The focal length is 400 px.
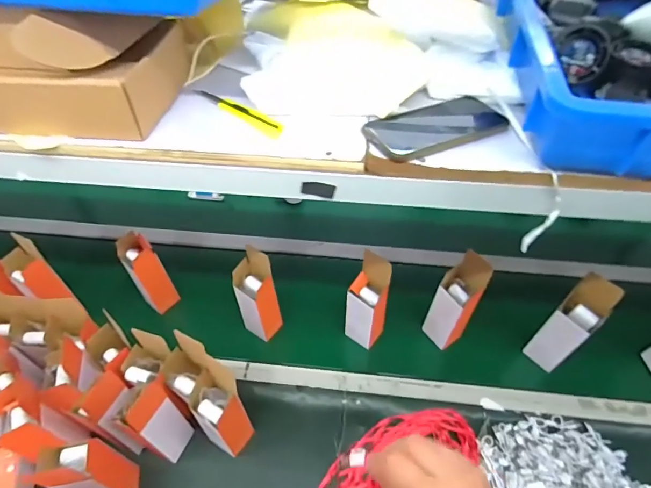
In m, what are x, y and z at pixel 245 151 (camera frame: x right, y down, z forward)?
(-0.089, -0.104, 0.452)

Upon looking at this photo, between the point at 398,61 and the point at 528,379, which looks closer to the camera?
the point at 398,61

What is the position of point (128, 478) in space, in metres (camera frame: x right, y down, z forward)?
(-0.331, 0.394, 0.676)

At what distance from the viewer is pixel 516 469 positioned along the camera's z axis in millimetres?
698

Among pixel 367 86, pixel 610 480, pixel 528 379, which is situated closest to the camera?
pixel 367 86

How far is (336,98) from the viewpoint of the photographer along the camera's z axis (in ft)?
1.621

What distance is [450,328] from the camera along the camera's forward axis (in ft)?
2.619

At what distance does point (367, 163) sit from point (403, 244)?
0.718 m

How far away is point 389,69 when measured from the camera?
49.2 cm

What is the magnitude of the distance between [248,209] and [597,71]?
96.5cm

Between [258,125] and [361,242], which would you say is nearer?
[258,125]

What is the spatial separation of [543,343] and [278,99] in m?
0.707

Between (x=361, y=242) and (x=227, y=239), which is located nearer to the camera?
(x=227, y=239)

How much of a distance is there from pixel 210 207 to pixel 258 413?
686 mm

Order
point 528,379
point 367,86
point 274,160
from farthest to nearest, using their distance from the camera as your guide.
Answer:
point 528,379
point 367,86
point 274,160

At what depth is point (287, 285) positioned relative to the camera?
1077 mm

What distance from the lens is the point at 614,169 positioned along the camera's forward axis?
37.9cm

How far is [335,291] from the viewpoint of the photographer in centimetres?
104.6

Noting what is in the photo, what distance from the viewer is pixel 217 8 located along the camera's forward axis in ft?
1.787

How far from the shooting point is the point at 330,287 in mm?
1047

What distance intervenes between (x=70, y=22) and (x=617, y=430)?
103.6 centimetres

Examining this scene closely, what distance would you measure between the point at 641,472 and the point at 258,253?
30.91 inches

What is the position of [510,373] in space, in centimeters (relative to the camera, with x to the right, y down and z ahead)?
(42.3, 29.6, 91.9)
